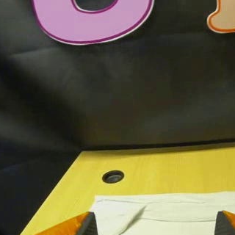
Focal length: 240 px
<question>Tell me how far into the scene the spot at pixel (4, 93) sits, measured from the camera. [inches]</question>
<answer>22.1 inches</answer>
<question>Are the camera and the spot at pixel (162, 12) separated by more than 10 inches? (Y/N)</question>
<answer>Y</answer>
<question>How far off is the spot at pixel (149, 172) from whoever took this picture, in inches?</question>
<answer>21.2 inches</answer>
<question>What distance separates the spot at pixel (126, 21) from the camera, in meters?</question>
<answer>0.439 meters</answer>
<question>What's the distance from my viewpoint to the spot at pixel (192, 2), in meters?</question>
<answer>0.396 meters</answer>
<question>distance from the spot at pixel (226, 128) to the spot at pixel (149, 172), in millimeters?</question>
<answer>228 millimeters</answer>
